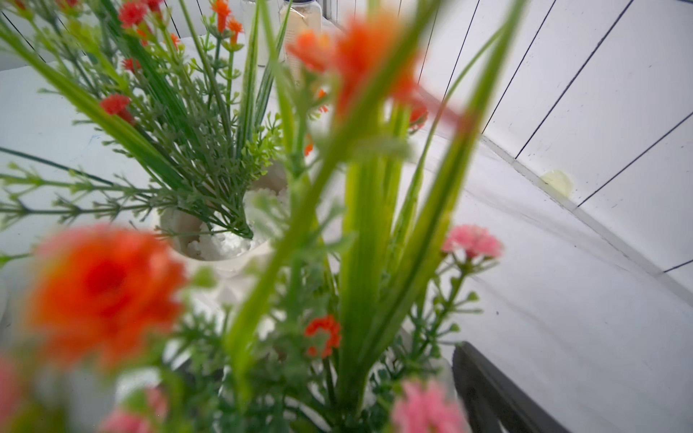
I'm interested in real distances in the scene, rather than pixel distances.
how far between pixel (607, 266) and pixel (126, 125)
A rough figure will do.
Approximately 34 centimetres.
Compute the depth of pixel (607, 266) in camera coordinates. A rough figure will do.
Approximately 20 centimetres.
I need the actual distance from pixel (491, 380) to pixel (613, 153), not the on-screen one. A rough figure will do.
Approximately 26 centimetres.
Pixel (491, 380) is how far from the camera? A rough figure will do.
Approximately 7 centimetres.
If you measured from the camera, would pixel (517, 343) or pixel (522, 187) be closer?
Pixel (517, 343).
